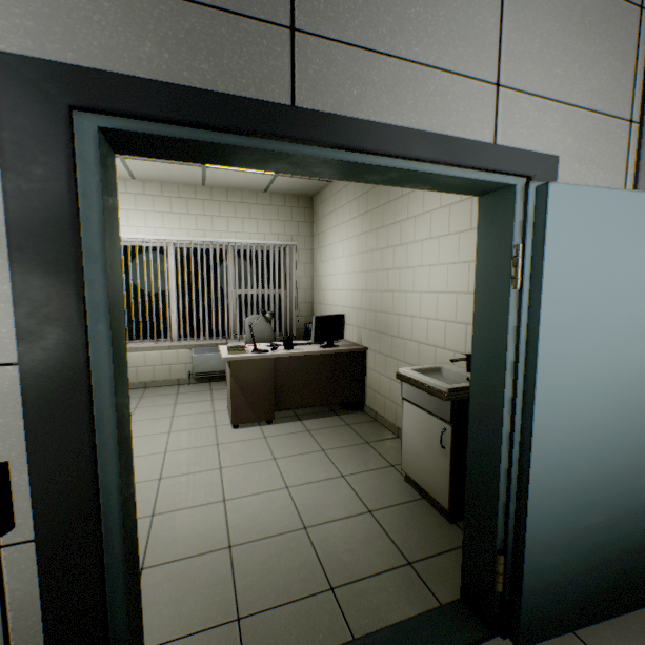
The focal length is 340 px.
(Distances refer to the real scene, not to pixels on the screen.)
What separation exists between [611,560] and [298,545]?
1.66m

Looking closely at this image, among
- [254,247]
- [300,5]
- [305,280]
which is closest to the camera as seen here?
[300,5]

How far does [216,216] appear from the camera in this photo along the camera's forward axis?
5.66 meters

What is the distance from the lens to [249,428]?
12.9 feet

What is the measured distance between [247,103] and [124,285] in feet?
16.6

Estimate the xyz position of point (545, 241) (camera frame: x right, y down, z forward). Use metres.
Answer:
(0.88, -0.32, 1.33)

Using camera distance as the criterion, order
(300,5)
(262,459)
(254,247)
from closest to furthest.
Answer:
1. (300,5)
2. (262,459)
3. (254,247)

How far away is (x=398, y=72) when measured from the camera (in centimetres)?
115

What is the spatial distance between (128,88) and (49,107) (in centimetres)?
19

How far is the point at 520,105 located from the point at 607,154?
56cm

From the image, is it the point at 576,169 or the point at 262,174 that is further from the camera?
the point at 262,174

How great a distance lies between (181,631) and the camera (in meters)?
1.62

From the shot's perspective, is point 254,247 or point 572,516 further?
point 254,247

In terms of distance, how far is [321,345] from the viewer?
14.3 feet

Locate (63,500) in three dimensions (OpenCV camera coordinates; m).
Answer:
(-0.70, 0.48, 0.91)

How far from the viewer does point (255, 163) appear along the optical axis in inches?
44.9

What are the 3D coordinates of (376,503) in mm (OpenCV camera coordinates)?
(411, 1385, 2581)

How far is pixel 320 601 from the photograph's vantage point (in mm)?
1778

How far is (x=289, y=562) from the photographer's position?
2.03 metres

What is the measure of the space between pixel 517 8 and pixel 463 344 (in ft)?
6.79

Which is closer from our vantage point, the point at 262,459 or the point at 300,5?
the point at 300,5

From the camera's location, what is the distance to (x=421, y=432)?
2581 millimetres

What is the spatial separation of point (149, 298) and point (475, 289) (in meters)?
5.38
